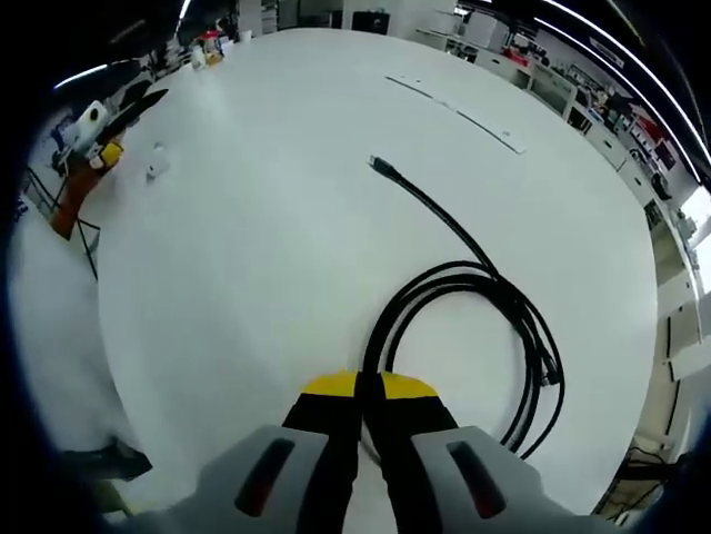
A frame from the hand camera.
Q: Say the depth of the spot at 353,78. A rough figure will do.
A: 13 in
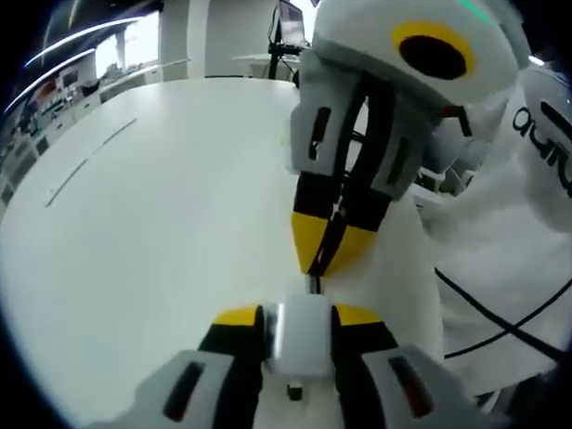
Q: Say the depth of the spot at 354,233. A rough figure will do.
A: 4 in
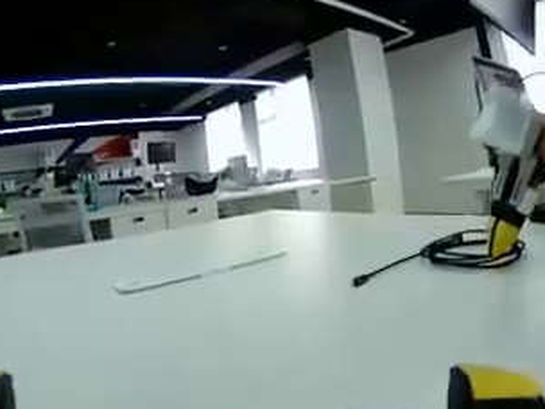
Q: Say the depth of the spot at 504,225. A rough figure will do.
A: 16 in
